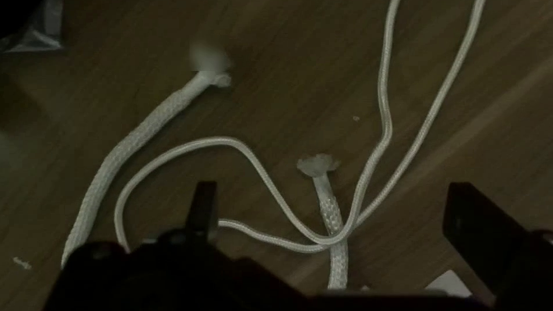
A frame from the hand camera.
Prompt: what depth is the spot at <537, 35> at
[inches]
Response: around 12.4 in

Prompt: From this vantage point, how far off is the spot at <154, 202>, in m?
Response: around 0.347 m

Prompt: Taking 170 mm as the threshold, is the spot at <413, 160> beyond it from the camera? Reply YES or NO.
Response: YES

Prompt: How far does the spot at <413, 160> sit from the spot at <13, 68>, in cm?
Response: around 31.7 cm

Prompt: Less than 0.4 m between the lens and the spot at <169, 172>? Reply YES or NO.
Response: YES

